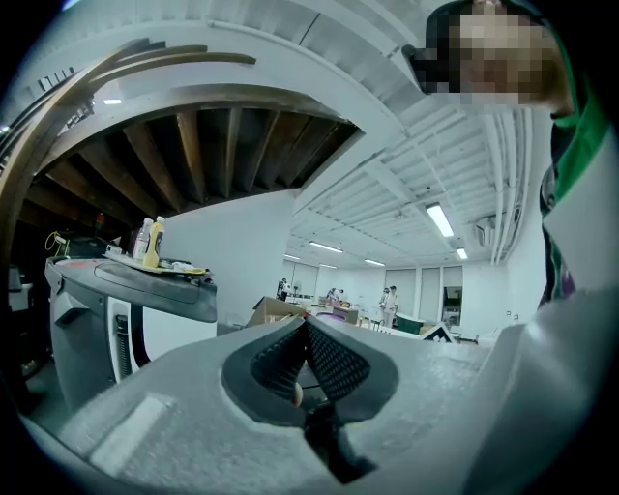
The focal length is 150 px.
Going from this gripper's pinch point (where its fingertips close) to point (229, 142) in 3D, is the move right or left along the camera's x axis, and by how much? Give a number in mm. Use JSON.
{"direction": "left", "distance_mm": 516}

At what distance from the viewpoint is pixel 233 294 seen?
5.014ft

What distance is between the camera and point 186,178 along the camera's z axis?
94.9 centimetres

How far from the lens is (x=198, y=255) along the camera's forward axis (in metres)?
1.387

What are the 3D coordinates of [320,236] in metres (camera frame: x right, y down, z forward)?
(0.429, -0.228, 4.251)

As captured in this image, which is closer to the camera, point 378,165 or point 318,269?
point 378,165

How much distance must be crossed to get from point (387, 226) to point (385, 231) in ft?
0.899

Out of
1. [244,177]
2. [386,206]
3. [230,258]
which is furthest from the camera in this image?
[386,206]

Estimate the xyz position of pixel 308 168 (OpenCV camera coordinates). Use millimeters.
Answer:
(27, -989, 1784)

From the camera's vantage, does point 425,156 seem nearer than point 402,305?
Yes

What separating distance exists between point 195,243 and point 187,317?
1.339 metres

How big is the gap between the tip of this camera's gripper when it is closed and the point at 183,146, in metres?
1.095

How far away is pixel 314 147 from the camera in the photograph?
1.264m

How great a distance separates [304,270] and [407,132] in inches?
203.71

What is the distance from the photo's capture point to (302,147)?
1287mm

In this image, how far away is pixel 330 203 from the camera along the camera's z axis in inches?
103.51

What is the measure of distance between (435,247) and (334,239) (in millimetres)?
2968

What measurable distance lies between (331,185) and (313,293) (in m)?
4.769

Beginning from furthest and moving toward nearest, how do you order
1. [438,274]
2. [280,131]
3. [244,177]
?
[438,274], [244,177], [280,131]

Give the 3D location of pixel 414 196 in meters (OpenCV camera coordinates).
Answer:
(1.660, -0.727, 1.877)

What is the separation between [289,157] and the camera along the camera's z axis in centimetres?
143.9

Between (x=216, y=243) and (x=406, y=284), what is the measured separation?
6.078m

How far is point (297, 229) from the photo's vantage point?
4.105 metres

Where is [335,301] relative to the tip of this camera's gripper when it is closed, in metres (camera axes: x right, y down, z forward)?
(1.137, 2.197, 5.346)

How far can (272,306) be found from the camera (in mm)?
1414

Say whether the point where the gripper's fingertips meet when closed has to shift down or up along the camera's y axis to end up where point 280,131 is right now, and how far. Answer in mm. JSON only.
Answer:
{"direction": "up", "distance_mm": 952}

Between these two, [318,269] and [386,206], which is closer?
[386,206]
